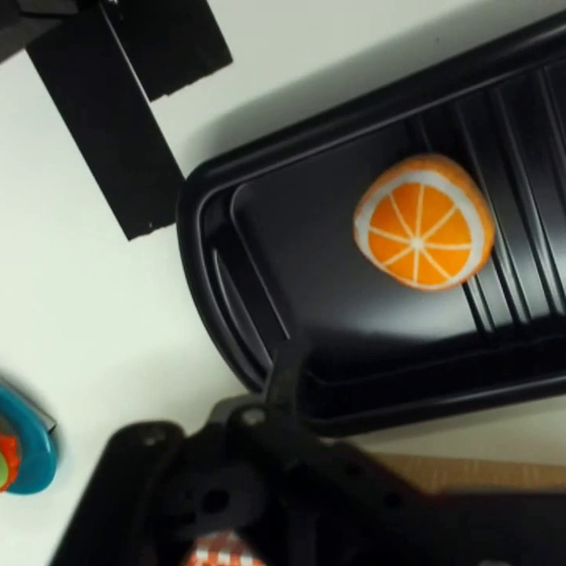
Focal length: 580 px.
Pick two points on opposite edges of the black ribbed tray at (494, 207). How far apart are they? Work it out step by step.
Physical size: about 15.5 cm
Opposite edges: (464, 53), (532, 397)
Size in pixels = sqrt((532 - 464)^2 + (397 - 53)^2) = 351 px
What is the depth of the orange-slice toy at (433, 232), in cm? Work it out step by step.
Physical size: about 5.5 cm
Opposite edges: (379, 178), (474, 273)
Size in pixels = sqrt((474 - 379)^2 + (273 - 178)^2) = 134 px
Depth = focal length * physical size / size in pixels = 580 * 5.5 / 134 = 23.8 cm
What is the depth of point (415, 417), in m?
0.289
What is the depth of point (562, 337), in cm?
27.5
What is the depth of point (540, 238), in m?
0.260
